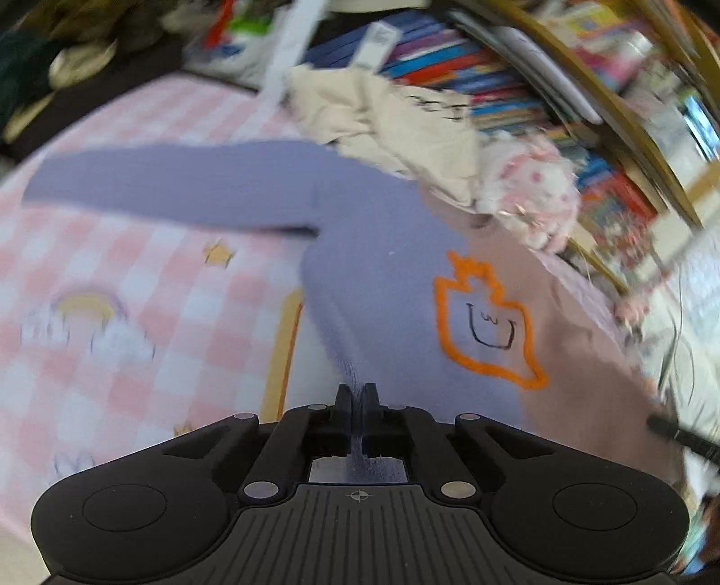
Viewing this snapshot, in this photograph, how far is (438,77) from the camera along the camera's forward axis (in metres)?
0.475

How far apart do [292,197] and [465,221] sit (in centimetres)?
26.2

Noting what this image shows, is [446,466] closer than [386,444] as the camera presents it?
Yes

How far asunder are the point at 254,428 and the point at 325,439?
0.022m

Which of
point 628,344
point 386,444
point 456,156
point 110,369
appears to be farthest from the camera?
point 628,344

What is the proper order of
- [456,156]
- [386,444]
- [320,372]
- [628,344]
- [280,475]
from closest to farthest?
[280,475] → [386,444] → [320,372] → [456,156] → [628,344]

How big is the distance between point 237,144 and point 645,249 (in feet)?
2.982

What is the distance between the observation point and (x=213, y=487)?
0.192 feet

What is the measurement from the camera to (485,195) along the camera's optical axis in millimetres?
505

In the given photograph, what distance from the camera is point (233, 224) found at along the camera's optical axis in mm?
271

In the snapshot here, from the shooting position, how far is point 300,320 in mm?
251

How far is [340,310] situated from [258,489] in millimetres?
205

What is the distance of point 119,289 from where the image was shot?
0.633ft

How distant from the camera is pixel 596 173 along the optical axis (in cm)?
55.5

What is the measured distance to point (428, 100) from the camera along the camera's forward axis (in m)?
0.477

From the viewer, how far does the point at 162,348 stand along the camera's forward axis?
0.189m

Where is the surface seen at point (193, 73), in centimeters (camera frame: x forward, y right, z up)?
(42.2, -29.1, 41.1)

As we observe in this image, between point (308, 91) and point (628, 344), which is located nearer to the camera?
point (308, 91)

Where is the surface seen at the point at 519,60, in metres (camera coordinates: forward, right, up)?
(0.393, 0.259, 0.410)

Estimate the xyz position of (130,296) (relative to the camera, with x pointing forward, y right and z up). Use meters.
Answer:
(0.195, -0.161, 0.009)

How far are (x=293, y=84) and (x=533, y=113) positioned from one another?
1.445ft

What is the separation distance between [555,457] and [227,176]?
0.336 meters

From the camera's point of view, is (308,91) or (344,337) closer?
(344,337)
